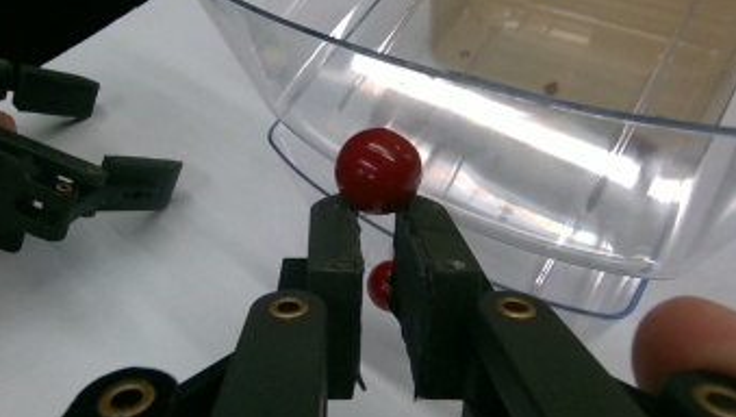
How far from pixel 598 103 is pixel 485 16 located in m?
0.084

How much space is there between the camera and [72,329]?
0.190 metres

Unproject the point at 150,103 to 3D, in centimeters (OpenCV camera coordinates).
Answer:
(-13.0, -6.3, 27.2)

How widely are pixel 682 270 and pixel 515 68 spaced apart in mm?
119

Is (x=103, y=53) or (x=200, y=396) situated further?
(x=103, y=53)

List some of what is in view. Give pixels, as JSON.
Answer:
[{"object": "clear door", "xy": [528, 161]}, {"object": "red knob", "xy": [376, 170]}]

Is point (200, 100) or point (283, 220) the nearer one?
point (283, 220)

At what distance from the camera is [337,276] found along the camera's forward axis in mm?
77

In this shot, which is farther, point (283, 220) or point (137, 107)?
point (137, 107)

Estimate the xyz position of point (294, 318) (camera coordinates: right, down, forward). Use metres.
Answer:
(-0.011, 0.016, 0.068)

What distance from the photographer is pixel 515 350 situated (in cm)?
6.4

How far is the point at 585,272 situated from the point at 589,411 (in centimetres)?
15.0

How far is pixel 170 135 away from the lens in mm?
255

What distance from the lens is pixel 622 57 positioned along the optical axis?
0.797ft

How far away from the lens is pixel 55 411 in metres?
0.170

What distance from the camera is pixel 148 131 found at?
0.258 meters

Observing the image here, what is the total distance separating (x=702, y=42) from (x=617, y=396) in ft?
0.846

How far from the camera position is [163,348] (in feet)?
0.598
